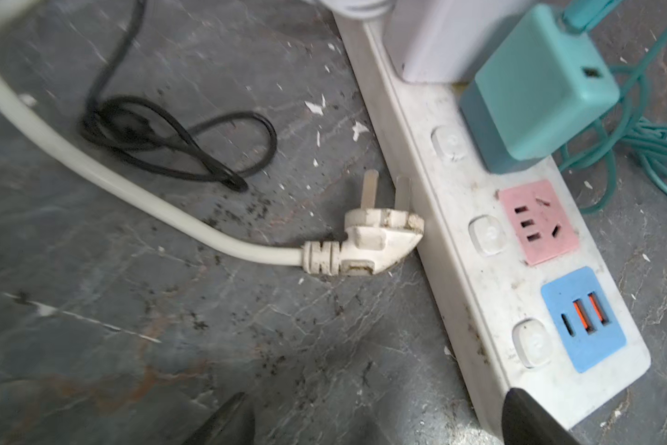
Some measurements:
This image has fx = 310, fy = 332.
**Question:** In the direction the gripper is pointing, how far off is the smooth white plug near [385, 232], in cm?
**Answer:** 4.7 cm

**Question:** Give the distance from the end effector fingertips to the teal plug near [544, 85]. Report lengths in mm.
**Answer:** 117 mm

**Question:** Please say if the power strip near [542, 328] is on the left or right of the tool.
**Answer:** right

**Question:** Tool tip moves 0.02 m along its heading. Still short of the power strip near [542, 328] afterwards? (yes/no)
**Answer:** yes

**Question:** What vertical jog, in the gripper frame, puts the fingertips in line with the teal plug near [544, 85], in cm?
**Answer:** 8.3 cm up

